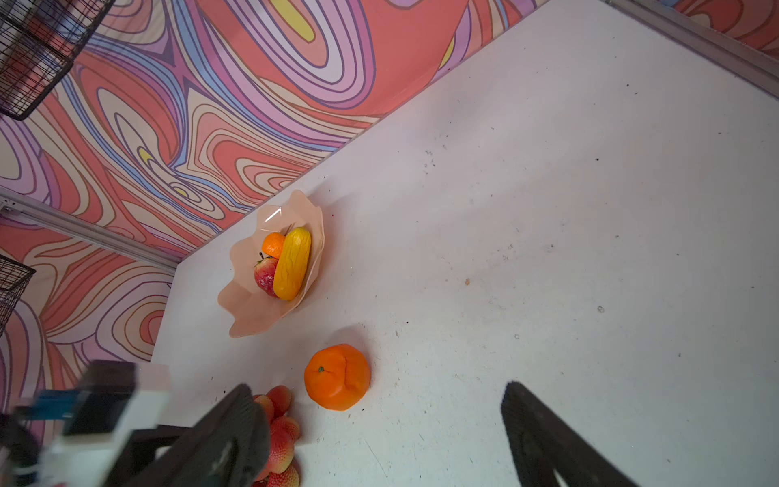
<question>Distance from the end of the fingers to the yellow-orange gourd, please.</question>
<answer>Approx. 0.40 m</answer>
